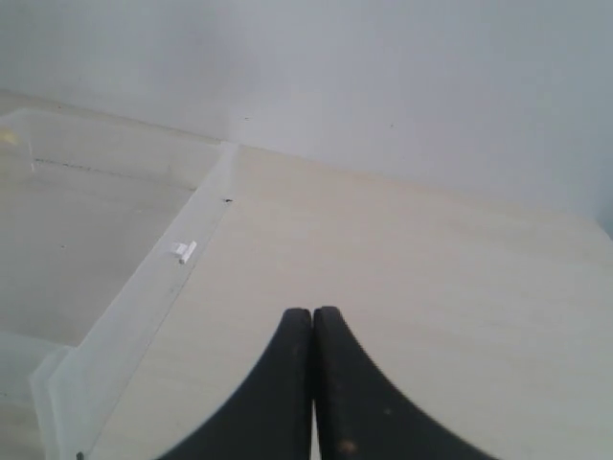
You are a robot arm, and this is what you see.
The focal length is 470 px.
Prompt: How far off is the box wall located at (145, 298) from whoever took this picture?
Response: 0.334 m

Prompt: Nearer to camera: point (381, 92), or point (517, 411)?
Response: point (517, 411)

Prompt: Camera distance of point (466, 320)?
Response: 0.443 m

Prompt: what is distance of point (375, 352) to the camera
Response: 0.387 m

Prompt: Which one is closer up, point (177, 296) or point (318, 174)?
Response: point (177, 296)

